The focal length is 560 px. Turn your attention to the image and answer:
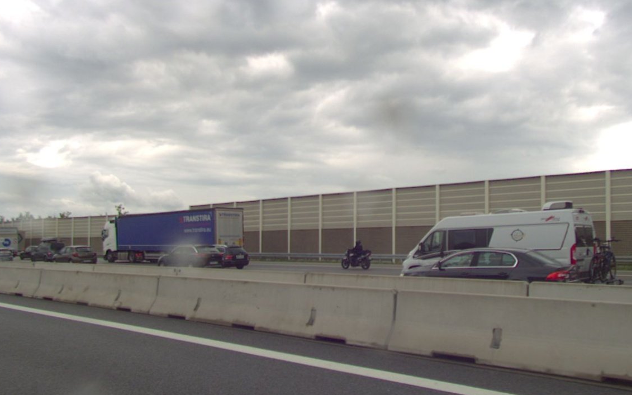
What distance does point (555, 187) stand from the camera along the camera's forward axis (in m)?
36.1

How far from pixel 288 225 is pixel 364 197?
362 inches

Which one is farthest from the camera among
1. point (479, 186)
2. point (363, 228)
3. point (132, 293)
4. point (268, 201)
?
point (268, 201)

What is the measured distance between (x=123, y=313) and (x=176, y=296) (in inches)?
74.3

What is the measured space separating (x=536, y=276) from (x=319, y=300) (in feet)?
21.1

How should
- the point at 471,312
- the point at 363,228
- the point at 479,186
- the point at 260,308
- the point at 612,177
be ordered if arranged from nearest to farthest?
the point at 471,312 → the point at 260,308 → the point at 612,177 → the point at 479,186 → the point at 363,228

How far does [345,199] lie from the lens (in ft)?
158

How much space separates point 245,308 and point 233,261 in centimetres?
2264

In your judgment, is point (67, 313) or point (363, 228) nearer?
point (67, 313)

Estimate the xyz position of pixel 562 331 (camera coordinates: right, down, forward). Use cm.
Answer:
(270, 142, 594)

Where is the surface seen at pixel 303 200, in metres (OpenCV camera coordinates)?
(-1.09, 0.27, 51.57)

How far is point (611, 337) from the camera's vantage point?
5620 millimetres

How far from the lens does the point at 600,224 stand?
16.2 meters

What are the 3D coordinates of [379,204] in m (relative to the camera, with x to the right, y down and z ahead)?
(5.24, 0.57, 45.60)

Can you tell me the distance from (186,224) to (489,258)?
3010 cm

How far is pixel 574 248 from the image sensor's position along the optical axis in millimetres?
15667

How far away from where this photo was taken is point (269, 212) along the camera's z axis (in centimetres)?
5480

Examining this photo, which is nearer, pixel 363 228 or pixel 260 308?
pixel 260 308

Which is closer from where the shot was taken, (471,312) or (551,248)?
(471,312)

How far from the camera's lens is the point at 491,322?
6.47 m

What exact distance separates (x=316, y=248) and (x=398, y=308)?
4244 centimetres

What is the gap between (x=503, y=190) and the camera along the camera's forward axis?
3847 cm

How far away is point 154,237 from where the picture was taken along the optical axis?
44048 millimetres
